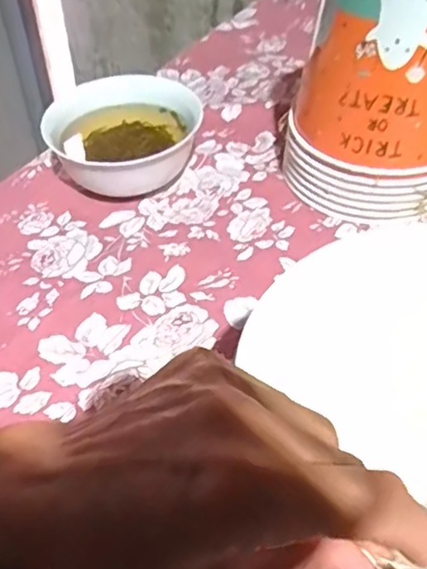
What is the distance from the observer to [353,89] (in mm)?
486

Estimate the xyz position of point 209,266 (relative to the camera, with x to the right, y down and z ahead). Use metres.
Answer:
(-0.005, -0.013, 0.507)

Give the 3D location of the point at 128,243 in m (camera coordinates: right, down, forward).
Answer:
(-0.079, -0.035, 0.531)

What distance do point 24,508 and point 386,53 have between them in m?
0.41

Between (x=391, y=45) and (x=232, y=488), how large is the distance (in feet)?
1.28

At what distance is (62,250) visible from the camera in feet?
1.73

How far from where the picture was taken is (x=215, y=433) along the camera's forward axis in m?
0.17

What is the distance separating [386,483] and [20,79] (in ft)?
4.74

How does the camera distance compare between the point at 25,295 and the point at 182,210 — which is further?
the point at 182,210

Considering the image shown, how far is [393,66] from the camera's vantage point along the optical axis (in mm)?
465

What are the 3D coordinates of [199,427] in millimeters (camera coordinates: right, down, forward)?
(-5, 45, 176)

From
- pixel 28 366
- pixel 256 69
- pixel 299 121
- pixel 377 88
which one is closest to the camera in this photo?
pixel 28 366

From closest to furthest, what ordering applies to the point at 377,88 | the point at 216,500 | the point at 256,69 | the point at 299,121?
the point at 216,500
the point at 377,88
the point at 299,121
the point at 256,69

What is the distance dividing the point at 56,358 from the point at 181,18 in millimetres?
927

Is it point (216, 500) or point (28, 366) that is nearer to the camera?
point (216, 500)

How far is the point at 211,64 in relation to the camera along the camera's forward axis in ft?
2.50

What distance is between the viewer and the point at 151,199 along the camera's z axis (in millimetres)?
572

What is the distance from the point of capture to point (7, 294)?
1.594 feet

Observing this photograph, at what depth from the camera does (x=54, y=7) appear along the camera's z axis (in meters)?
1.38

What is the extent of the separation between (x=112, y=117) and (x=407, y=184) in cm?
28.7

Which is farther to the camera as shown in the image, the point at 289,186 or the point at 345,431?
the point at 289,186

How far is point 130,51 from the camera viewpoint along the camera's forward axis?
4.261ft

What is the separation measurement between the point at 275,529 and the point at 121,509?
49 mm
